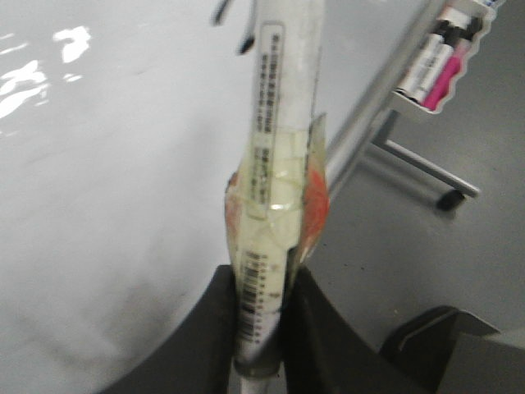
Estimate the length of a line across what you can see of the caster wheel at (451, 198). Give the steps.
True size ≈ 6.9 cm
Endpoints: (441, 209), (459, 192)
Apparent size = √((459 - 441)² + (209 - 192)²) = 25 px
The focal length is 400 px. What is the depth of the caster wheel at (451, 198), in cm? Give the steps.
Distance from the camera = focal length · true size / apparent size = 400 · 6.9 / 25 = 110.4 cm
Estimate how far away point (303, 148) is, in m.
0.093
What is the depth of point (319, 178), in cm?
10.4
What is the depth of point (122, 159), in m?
0.183
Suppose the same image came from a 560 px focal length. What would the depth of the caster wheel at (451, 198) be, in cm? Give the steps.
Distance from the camera = focal length · true size / apparent size = 560 · 6.9 / 25 = 154.6 cm
